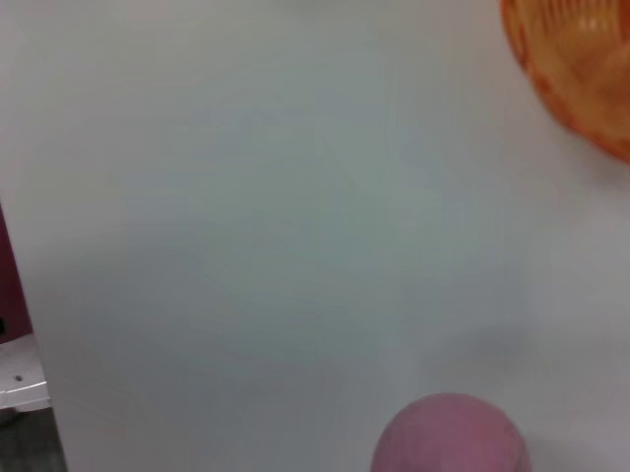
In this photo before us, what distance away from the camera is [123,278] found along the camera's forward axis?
0.27m

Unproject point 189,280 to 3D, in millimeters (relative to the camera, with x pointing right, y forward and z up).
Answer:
(-58, 264, -19)

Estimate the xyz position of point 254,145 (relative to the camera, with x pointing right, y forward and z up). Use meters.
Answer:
(-0.029, 0.258, 0.040)

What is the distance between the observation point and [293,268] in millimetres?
258

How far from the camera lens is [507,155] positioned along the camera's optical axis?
0.25 m

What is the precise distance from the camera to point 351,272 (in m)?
0.26

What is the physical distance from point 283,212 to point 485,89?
0.10 metres

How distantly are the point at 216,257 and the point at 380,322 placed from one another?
3.03 inches

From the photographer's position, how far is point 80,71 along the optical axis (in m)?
0.27

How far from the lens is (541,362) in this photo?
249mm

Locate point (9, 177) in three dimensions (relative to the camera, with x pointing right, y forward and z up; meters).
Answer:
(-0.140, 0.271, 0.027)

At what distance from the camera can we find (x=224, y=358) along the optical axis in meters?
0.26

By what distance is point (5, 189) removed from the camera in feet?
0.89

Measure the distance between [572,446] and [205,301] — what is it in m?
0.17

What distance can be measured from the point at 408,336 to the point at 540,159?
0.09 m

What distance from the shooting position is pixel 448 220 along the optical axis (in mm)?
250

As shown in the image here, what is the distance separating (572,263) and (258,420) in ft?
0.49

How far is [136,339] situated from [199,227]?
5.8cm
